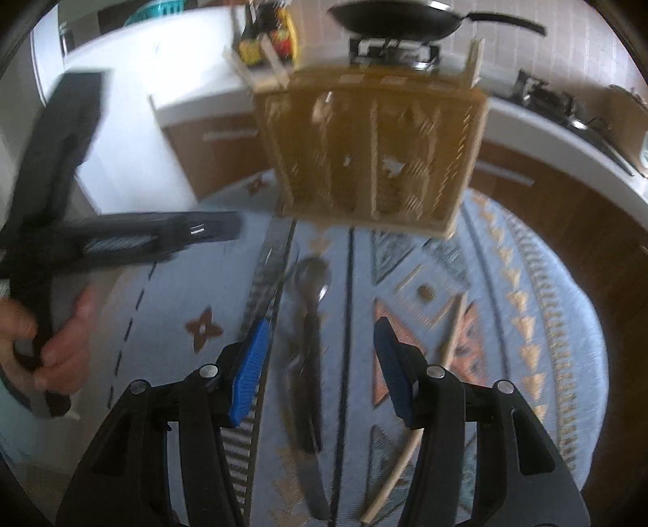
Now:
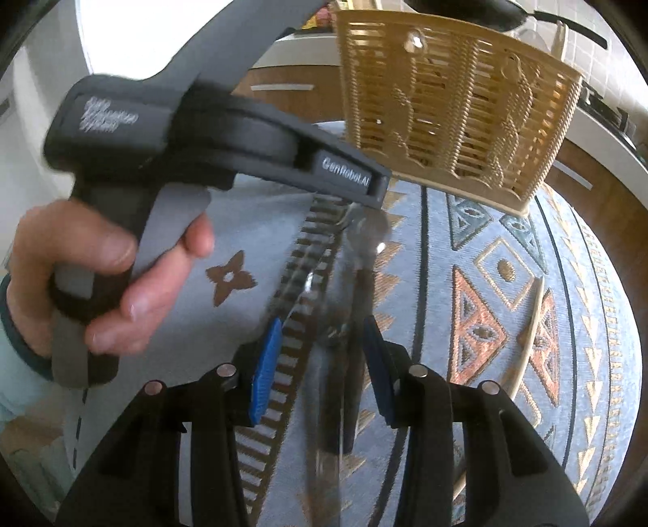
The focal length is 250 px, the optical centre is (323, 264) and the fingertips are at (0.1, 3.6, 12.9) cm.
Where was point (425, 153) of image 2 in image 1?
[348, 200]
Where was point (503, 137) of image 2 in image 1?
[415, 175]
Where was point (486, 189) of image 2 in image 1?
[405, 223]
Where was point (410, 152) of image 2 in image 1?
[334, 201]
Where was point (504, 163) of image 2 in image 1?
[420, 196]
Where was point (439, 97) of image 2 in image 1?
[352, 151]
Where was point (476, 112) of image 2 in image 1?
[388, 157]
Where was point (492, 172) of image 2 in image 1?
[410, 206]
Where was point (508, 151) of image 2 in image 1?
[421, 186]
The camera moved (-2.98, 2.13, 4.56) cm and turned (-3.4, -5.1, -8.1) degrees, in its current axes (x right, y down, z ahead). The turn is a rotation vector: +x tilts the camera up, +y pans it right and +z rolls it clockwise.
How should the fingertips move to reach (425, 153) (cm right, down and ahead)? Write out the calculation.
In image 1: (348, 200)
Lens distortion: too large to triangulate
Estimated depth ~ 15.6 cm
Right of the camera ~ 7.3 cm
Down from the camera ~ -7.9 cm
Offset = (right, down, depth) - fingertips = (7.3, -7.9, 15.6) - (0.1, 3.6, 12.9) = (7.2, -11.5, 2.7) cm
Between the fingers? no
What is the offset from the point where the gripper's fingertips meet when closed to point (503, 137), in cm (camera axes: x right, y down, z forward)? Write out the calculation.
In image 1: (415, 175)
Lens distortion: too large to triangulate
Estimated depth ~ 11.3 cm
Right of the camera ~ 11.5 cm
Down from the camera ~ -8.1 cm
Offset = (right, down, depth) - fingertips = (11.5, -8.1, 11.3) - (0.1, 3.6, 12.9) = (11.4, -11.7, -1.6) cm
Between the fingers? no
